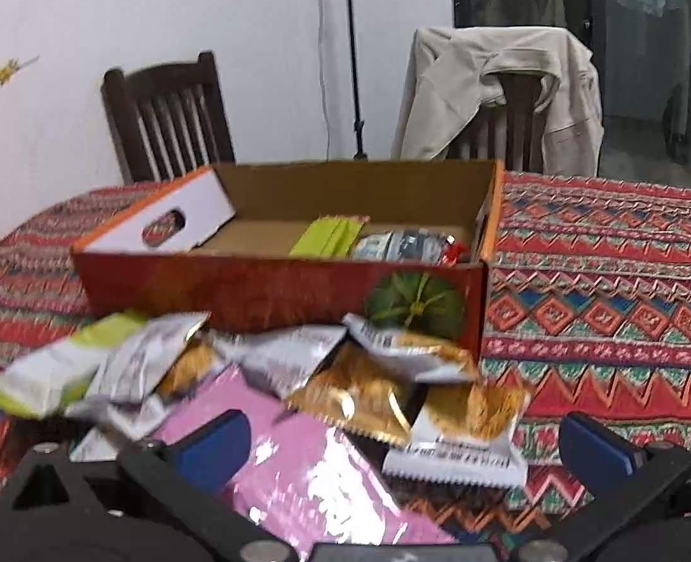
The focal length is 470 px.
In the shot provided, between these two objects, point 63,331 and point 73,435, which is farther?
point 63,331

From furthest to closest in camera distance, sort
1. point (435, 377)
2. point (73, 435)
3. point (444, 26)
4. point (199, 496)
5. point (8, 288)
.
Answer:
1. point (444, 26)
2. point (8, 288)
3. point (73, 435)
4. point (435, 377)
5. point (199, 496)

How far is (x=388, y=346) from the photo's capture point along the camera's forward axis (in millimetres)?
230

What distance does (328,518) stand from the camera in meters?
0.166

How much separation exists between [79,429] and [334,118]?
172.6cm

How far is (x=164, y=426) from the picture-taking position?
0.743ft

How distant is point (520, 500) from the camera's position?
0.187 metres

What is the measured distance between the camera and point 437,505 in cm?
19.4

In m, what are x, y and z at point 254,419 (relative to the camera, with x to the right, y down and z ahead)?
(-0.047, 0.069, 0.229)

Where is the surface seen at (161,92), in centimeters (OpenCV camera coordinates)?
(-44.2, -43.9, 98.8)

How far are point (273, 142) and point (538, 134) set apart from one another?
0.859 metres

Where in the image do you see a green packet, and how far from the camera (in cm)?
(329, 235), 41.3 cm

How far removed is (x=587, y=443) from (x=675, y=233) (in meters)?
0.428

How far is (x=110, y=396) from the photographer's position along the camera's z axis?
0.234 m

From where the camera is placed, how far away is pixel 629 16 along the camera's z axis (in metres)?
1.567

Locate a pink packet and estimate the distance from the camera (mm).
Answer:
[304,454], 192 mm

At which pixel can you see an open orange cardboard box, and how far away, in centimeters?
(278, 289), 29.4 centimeters

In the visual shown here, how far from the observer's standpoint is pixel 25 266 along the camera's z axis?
53.8cm

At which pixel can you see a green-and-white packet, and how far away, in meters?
(58, 365), 0.247 meters

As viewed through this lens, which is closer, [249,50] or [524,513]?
[524,513]

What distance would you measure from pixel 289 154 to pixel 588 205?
50.92 inches
